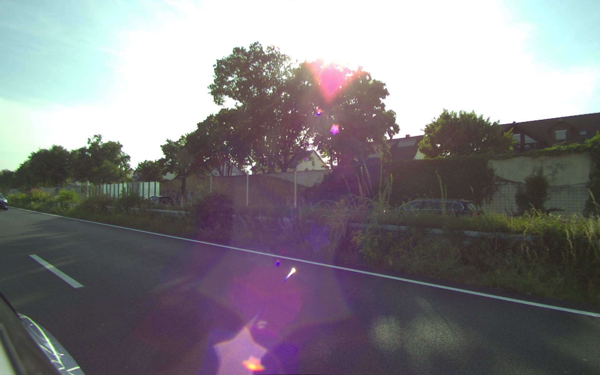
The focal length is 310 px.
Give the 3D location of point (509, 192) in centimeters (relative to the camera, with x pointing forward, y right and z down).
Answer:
(1562, 1071, 32)

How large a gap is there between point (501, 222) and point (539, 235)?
0.55m

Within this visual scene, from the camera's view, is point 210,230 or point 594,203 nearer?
point 210,230

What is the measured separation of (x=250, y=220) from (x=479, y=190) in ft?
42.6

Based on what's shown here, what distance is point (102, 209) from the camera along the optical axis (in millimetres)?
18701

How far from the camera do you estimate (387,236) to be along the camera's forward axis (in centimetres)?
678

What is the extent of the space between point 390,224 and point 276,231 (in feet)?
10.7

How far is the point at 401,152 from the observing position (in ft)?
140

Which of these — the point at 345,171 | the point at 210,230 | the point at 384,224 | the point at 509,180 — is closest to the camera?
the point at 384,224

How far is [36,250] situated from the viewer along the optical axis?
27.4 feet

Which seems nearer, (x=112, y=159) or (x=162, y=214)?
(x=162, y=214)

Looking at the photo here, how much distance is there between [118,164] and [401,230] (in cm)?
8185

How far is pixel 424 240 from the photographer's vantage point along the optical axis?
20.7ft

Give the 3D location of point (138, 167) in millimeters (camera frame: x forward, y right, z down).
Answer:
(53152, -26709, -3116)

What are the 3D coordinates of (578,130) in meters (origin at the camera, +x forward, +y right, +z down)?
(31.41, 28.58, -5.50)

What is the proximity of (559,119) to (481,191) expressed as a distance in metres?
27.0

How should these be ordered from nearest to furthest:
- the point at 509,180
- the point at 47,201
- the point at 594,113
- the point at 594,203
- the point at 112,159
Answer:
the point at 594,203
the point at 509,180
the point at 47,201
the point at 594,113
the point at 112,159

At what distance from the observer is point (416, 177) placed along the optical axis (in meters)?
18.6

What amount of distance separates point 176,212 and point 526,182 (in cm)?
1644

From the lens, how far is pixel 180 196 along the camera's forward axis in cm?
3673

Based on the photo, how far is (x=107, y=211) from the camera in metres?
18.1

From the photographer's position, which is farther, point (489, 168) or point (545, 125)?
point (545, 125)

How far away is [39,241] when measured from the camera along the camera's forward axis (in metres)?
9.96
